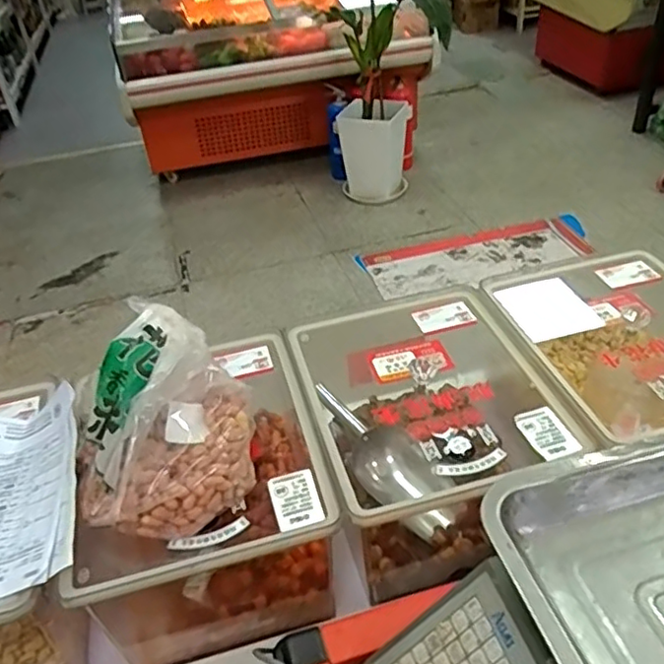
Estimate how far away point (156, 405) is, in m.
0.503
